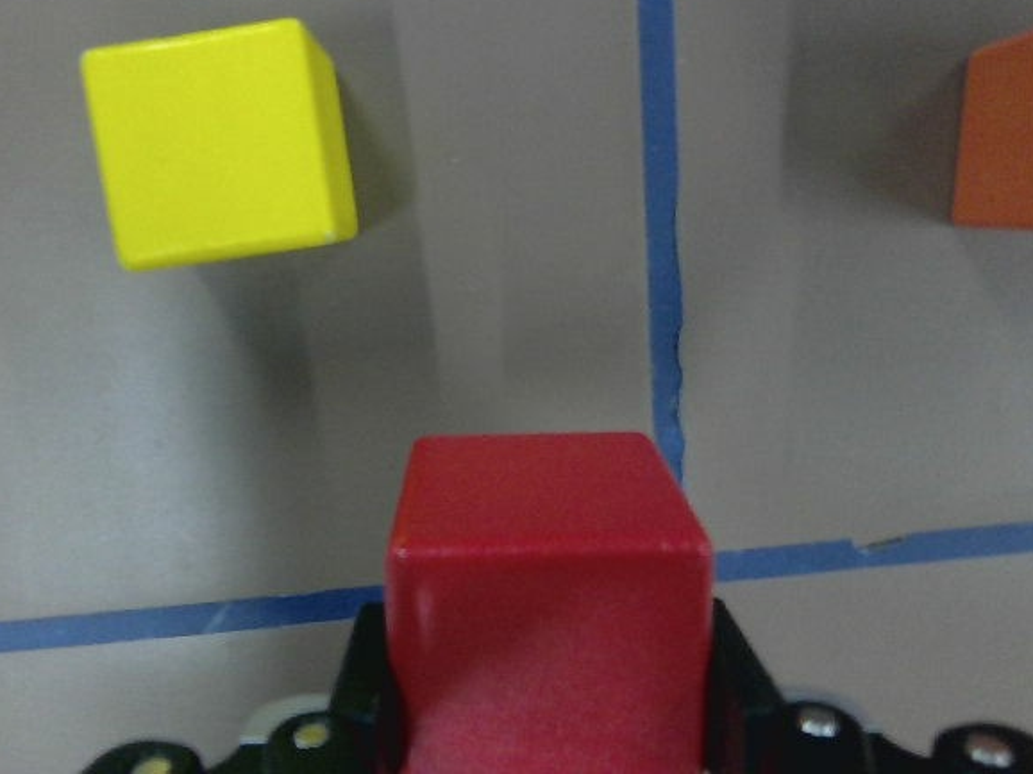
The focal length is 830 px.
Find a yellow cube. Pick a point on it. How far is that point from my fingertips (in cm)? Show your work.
Where the fingertips would meet: pixel (537, 645), depth ≈ 16.0 cm
Yellow cube: pixel (220, 140), depth ≈ 18.3 cm
Ahead = object depth - fingertip depth = 18.3 - 16.0 = 2.3 cm
Right of the fingertips ≈ -6.8 cm
Down from the fingertips ≈ -10.3 cm
Total distance = √(ahead² + right² + down²) = √(2.3² + (-6.8)² + (-10.3)²) = 12.6 cm
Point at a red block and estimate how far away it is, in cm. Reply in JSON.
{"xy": [549, 569], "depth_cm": 13.0}
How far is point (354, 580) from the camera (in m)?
0.250
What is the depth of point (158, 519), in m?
0.246
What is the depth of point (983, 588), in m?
0.254
